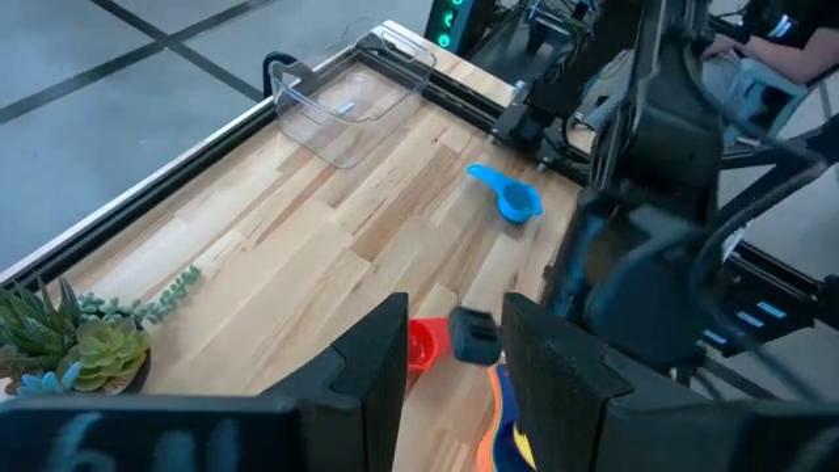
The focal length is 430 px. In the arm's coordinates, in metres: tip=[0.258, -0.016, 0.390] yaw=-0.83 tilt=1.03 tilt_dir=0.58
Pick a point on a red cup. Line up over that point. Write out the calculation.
Red cup: at (429, 345)
Going straight down, the gripper lands: below the image
Error right in the image ≈ 0.093 m
Error up in the image ≈ 0.163 m
Image right, in the arm's axes = (cos(yaw), sin(yaw)) = (cos(-0.83), sin(-0.83)) = (0.675, -0.738)
Image up, in the arm's axes = (-sin(yaw), cos(yaw)) = (0.738, 0.675)
Move = error right × image right + error up × image up = 0.093 × (0.675, -0.738) + 0.163 × (0.738, 0.675) = (0.183, 0.041) m
New position = tip + move = (0.258, -0.016) + (0.183, 0.041) = (0.441, 0.025) m
Length of the move = √(0.183² + 0.041²) = 0.188 m
Lined up already (within 0.02 m)? 0.188 ≥ 0.02, so no
